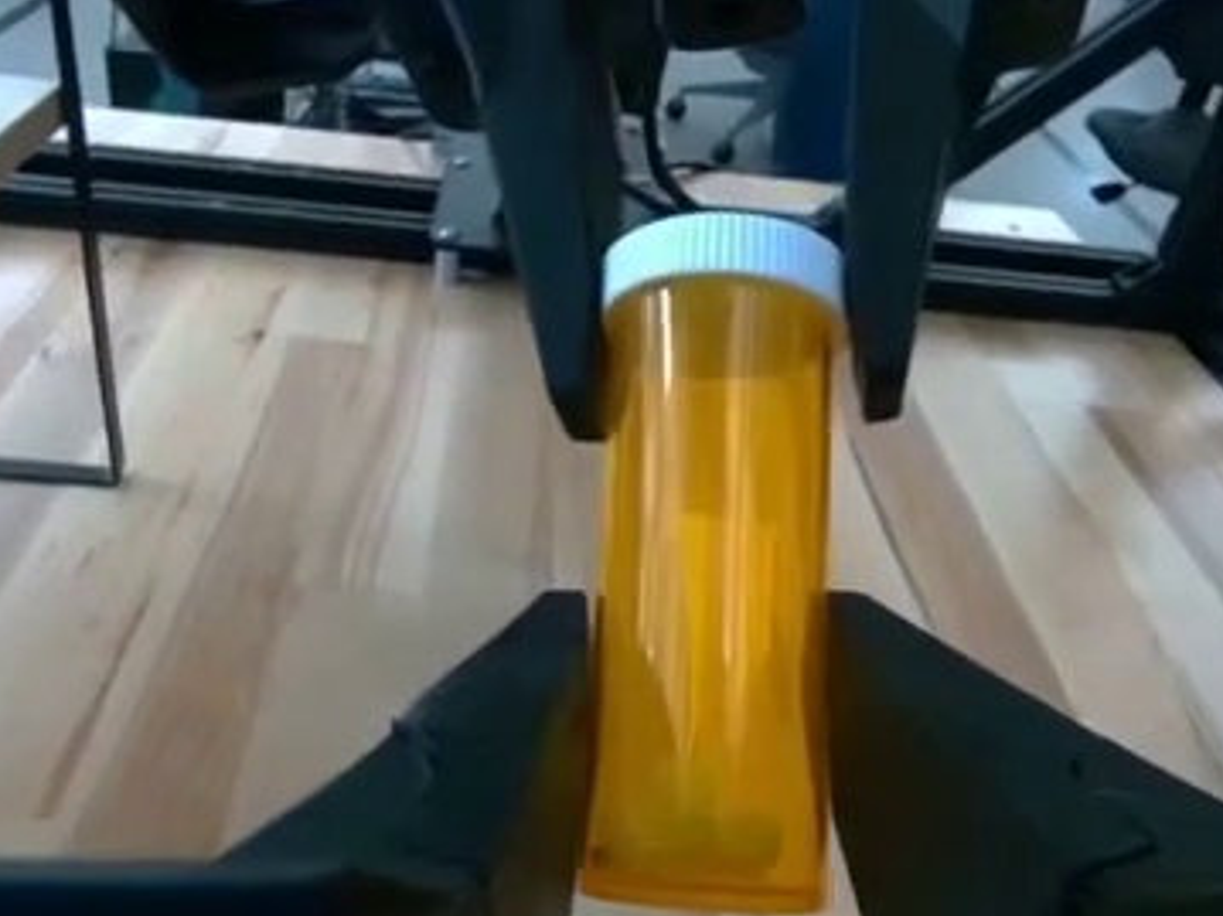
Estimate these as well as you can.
Q1. I'm about to grab the white-capped amber-yellow plastic medicine bottle @ (723, 277). How wide is it? Reply in plain English.
A1. Maybe 0.02 m.

Q2. how far away is the white-capped amber-yellow plastic medicine bottle @ (723, 277) from the camera in this shot
Reply in plain English.
A2. I'd say 0.10 m.

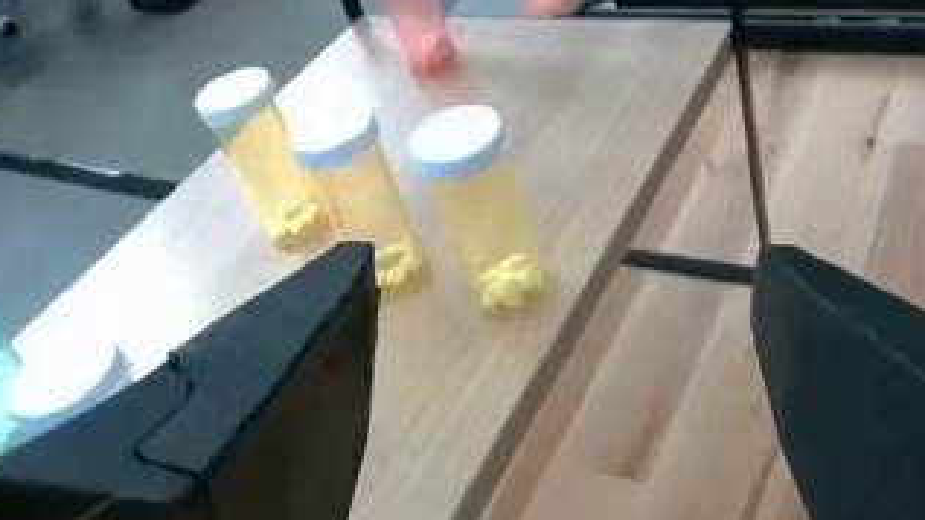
Q3. I'm about to grab the yellow medicine bottle @ (455, 146). How wide is it? Reply in plain English.
A3. Maybe 0.02 m.

Q4. how far away is the yellow medicine bottle @ (455, 146) from the camera in this shot
Reply in plain English.
A4. I'd say 0.25 m.

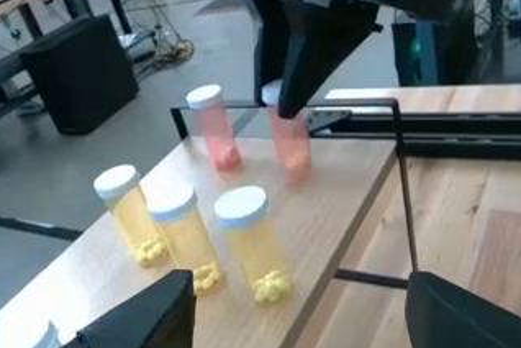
Q5. how far away is the yellow medicine bottle @ (243, 206) from the camera in this shot
Reply in plain English.
A5. I'd say 0.25 m.

